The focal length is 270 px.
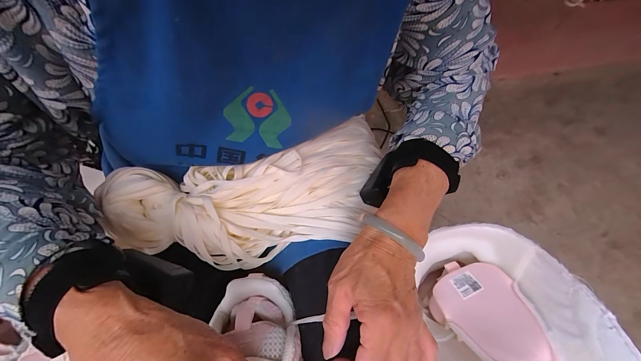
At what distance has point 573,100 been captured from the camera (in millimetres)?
1011

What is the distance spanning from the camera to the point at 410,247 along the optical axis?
22.7 centimetres

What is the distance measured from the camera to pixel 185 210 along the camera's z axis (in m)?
0.292

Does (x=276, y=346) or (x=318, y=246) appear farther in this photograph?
(x=318, y=246)

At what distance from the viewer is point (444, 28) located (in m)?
0.245

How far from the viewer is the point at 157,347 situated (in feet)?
0.534

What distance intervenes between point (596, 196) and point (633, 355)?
0.793 metres

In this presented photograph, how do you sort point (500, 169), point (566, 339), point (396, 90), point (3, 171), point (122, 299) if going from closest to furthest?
point (122, 299) < point (3, 171) < point (566, 339) < point (396, 90) < point (500, 169)

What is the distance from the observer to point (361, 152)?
34.6cm

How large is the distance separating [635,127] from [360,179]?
100.2 cm

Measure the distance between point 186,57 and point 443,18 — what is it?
0.719 feet

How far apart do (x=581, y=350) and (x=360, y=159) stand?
26.2cm

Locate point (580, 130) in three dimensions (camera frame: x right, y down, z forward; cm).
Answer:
(86.7, -16.6, 91.0)

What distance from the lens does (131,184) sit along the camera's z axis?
289 millimetres

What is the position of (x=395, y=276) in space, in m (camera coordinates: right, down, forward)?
(0.059, 0.075, 0.214)

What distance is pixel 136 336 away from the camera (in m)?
0.164

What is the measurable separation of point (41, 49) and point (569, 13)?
5.728ft

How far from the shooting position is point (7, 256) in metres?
0.173

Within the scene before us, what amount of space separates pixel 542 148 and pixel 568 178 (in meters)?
0.113

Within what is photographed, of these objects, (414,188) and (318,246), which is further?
(318,246)

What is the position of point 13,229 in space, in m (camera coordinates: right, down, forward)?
(-0.208, 0.033, 0.185)

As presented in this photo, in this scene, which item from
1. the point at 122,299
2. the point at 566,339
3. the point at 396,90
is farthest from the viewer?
the point at 396,90

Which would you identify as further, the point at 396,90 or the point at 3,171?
the point at 396,90
